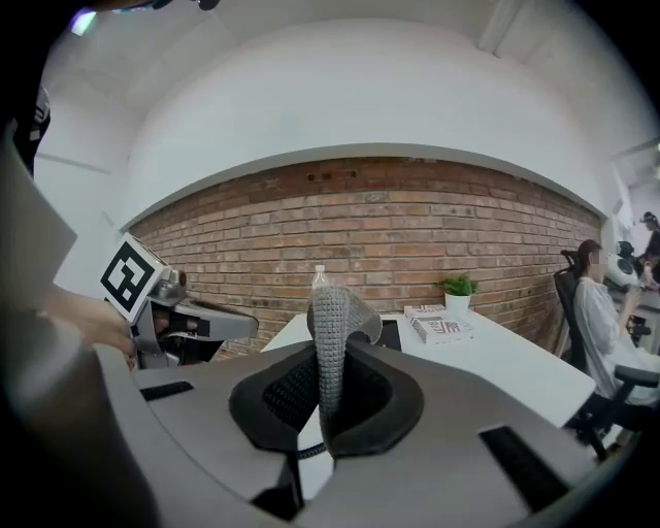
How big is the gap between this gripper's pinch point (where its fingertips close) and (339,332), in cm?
3.0

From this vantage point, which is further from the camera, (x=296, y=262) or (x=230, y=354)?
(x=230, y=354)

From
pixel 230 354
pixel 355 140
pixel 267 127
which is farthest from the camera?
pixel 230 354

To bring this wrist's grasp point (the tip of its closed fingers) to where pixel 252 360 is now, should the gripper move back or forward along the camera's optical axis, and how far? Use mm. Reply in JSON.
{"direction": "back", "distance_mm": 40}

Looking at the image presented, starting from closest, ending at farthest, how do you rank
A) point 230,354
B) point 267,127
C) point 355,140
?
point 355,140
point 267,127
point 230,354

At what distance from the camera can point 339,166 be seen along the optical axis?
2.119 ft

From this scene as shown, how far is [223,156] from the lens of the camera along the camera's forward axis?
1.890ft

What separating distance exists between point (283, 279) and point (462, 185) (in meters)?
0.97

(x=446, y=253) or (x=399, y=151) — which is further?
(x=446, y=253)

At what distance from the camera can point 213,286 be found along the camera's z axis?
0.78m

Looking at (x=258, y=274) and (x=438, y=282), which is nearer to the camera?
(x=438, y=282)

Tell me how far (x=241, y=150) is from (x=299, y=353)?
83.9cm

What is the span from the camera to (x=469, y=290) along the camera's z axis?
0.46 m

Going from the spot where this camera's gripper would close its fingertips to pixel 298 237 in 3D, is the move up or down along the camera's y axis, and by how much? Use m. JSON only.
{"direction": "up", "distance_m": 0.167}

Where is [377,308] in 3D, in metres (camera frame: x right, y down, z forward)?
(0.202, 0.199, 0.646)

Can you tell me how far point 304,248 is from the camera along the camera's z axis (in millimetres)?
685

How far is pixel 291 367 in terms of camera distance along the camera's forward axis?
0.06 m

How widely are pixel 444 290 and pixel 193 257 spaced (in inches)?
54.84

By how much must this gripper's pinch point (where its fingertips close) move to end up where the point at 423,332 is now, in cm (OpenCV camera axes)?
(28.8, 16.0, 30.7)

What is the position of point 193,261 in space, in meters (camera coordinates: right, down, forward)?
(-0.883, -0.010, 0.806)

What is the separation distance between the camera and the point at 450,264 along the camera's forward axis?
23.27 inches

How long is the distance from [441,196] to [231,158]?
97.9 centimetres

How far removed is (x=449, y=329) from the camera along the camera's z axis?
38.2 centimetres

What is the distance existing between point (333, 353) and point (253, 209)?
0.82 metres

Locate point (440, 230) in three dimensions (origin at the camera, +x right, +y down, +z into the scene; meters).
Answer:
(0.479, -0.142, 0.593)

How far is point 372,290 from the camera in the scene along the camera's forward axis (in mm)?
647

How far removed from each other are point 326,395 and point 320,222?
2.126 feet
